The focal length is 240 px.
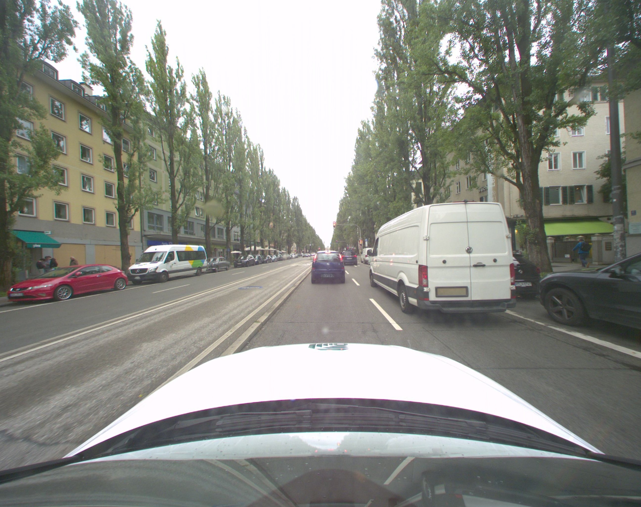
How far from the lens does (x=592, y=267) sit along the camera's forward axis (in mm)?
4527

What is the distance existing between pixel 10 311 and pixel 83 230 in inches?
729

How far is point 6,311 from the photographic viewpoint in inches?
314

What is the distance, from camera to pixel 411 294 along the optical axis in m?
5.39

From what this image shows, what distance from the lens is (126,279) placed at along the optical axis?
13.1 metres

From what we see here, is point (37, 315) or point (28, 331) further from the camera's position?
point (37, 315)

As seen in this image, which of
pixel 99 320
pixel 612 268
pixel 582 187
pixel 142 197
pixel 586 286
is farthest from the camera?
pixel 582 187

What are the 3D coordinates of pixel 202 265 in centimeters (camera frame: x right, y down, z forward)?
(-1056, 113, 2069)

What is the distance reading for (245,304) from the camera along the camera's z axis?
21.5ft

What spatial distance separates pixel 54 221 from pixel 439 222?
28.5 metres

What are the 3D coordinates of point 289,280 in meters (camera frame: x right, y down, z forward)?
(-1.82, 1.43, 12.22)

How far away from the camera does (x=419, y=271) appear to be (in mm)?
4938

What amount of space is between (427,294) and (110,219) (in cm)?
3239

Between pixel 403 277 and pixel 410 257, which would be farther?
pixel 403 277

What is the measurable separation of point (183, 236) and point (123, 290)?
2333cm

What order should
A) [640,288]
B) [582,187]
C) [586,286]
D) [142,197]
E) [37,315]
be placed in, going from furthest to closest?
[582,187] > [142,197] > [37,315] > [586,286] > [640,288]

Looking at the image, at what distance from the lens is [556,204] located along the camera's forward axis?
21.6m

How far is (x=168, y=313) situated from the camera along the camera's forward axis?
5811 millimetres

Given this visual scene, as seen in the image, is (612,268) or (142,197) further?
(142,197)

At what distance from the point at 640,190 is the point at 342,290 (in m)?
16.6

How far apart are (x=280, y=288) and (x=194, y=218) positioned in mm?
36767

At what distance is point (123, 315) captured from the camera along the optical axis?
6.29 m

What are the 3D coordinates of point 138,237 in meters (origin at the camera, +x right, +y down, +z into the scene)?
(-21.92, -1.74, 28.24)
